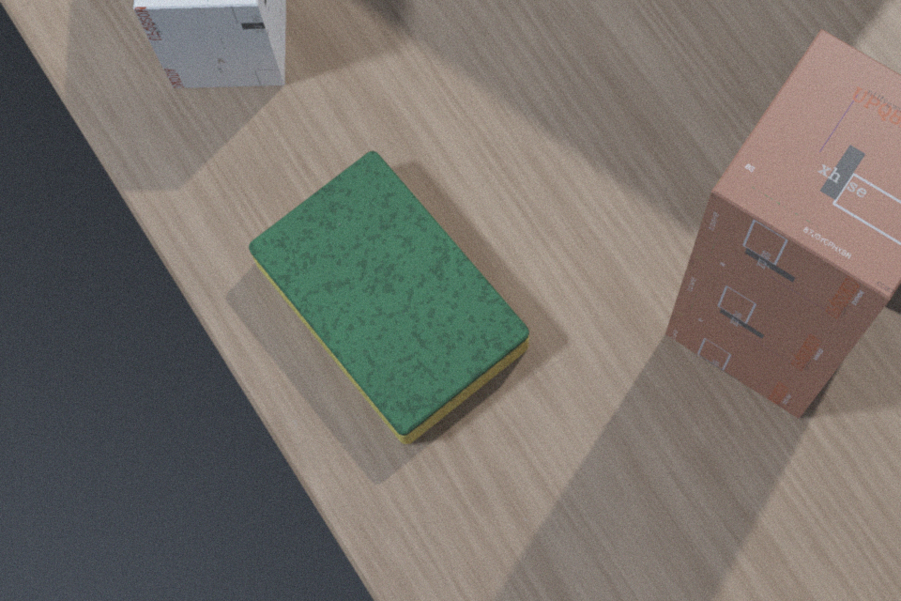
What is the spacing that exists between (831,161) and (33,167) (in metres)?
1.276

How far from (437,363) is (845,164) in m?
0.223

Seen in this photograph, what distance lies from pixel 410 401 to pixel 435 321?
0.123ft

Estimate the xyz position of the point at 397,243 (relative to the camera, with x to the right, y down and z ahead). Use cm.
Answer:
(-2.4, -2.5, 74.7)

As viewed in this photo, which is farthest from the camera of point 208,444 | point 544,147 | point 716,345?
point 208,444

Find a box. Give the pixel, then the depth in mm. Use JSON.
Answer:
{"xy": [801, 231], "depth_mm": 569}

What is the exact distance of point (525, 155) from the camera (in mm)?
785

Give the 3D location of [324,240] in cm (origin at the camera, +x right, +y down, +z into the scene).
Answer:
(-5.7, -2.7, 74.9)

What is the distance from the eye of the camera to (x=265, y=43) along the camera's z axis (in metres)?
0.754

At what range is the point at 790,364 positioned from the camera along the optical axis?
685 millimetres

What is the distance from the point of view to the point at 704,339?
2.386ft

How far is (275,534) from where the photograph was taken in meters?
1.602

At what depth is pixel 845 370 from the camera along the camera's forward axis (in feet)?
2.460

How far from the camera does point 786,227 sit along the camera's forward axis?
22.43 inches

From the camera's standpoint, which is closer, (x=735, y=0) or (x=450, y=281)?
(x=450, y=281)

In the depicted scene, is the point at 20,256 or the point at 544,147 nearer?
the point at 544,147

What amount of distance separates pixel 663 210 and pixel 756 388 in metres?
0.095

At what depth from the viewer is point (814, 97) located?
58.3cm
